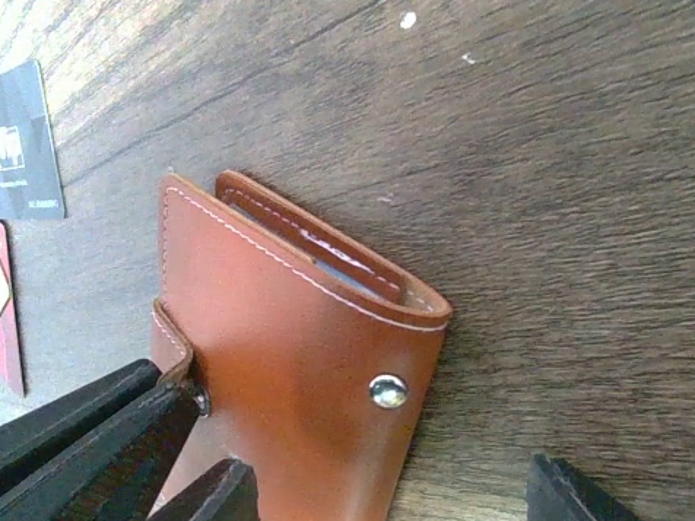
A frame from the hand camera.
**Question:** Compute the depth of the surface at (676, 224) in camera coordinates. Measure in cm. Return JSON.
**Answer:** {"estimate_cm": 7.4}

**Question:** Does the surface at (56, 339) sit beyond the 40 cm mark from the camera? Return JSON.
**Answer:** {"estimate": false}

**Question:** Distance of the surface at (479, 56) from the lens? Measure in cm. Return JSON.
**Answer:** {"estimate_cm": 9.0}

